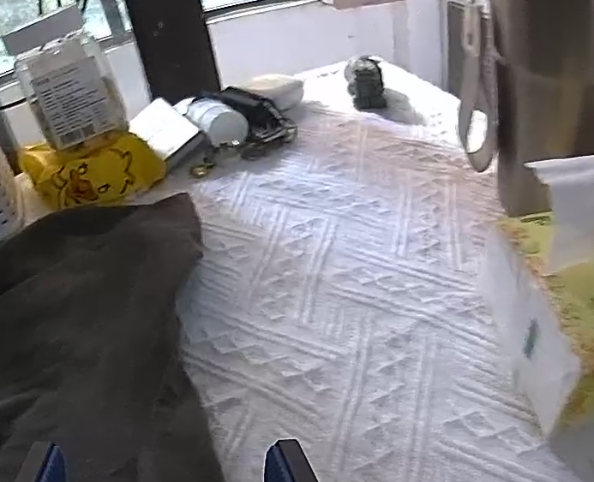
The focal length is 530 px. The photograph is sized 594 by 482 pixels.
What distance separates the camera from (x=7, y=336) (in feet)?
0.838

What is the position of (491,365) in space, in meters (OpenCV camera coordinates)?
(0.093, 0.054, 0.230)

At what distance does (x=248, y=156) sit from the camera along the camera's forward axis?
1.321ft

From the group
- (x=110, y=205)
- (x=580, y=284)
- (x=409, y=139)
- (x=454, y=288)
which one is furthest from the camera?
(x=409, y=139)

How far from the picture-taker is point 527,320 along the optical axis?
20.5cm

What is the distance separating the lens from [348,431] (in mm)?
212

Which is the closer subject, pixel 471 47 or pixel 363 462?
pixel 363 462

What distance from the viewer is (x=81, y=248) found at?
0.306 meters

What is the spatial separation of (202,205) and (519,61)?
0.738 ft

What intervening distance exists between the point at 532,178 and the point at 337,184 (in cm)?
13.3

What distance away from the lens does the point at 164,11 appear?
0.471 metres

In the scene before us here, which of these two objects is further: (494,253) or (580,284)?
(494,253)

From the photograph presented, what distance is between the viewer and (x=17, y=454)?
0.198 meters

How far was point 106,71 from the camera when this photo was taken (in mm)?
361

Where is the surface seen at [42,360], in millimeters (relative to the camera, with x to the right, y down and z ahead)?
(-129, 60, 243)

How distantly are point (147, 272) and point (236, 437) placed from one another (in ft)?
0.333

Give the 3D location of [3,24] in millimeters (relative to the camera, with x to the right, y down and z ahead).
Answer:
(-1003, -837, 1603)

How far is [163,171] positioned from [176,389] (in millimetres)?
195

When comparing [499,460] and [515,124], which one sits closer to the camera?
[499,460]

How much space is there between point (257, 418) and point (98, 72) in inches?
10.74

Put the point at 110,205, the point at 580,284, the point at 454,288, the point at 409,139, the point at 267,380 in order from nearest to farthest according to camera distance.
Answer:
1. the point at 580,284
2. the point at 267,380
3. the point at 454,288
4. the point at 110,205
5. the point at 409,139

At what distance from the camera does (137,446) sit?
0.192 metres

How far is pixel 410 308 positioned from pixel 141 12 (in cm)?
38.0
